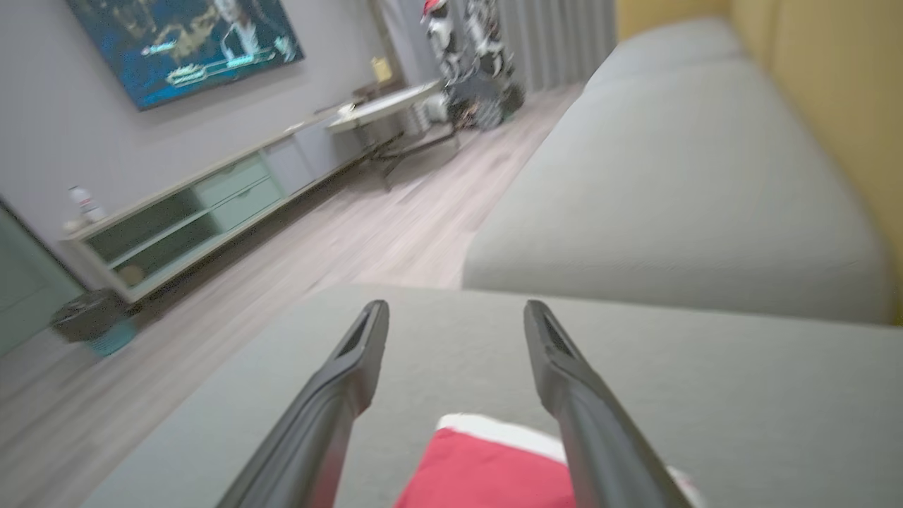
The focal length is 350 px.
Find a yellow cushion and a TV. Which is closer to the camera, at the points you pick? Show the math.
Yellow cushion: at (829, 89), depth ≈ 55.2 cm
TV: at (180, 46), depth ≈ 185.2 cm
Depths: 55.2 < 185.2
Closer: yellow cushion
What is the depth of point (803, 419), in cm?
22.6
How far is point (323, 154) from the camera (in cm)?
239.7
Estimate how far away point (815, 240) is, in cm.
40.5
